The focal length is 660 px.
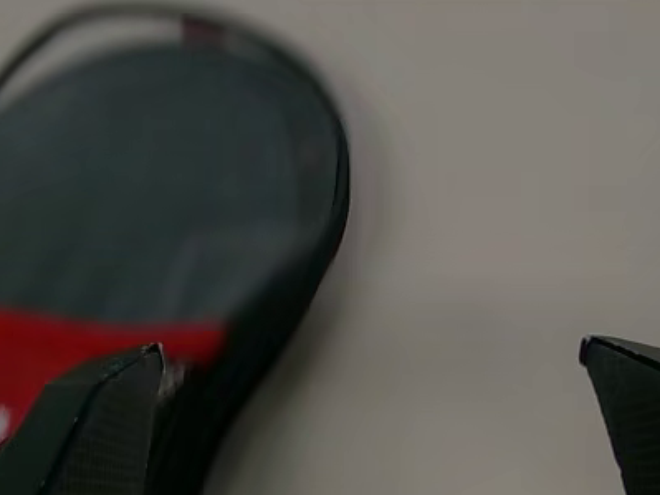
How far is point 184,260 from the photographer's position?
23.9 cm

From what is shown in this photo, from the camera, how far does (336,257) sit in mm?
257

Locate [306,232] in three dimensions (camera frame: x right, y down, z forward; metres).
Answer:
(-0.009, -0.005, 0.238)

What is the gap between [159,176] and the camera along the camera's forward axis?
26.3 centimetres

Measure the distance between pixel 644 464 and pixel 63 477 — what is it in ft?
0.24

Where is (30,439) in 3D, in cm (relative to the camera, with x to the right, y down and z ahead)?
(-3.2, 2.1, 6.7)

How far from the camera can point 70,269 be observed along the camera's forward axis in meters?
0.24

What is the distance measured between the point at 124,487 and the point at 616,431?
0.07 metres

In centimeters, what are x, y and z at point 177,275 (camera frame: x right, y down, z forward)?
(-5.5, 1.0, 23.5)

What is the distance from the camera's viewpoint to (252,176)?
0.26m

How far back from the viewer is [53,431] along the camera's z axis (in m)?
0.07

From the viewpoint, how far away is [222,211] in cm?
24.9

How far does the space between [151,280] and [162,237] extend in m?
0.02

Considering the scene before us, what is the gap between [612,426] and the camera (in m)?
0.10

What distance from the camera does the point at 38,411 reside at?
2.82 inches
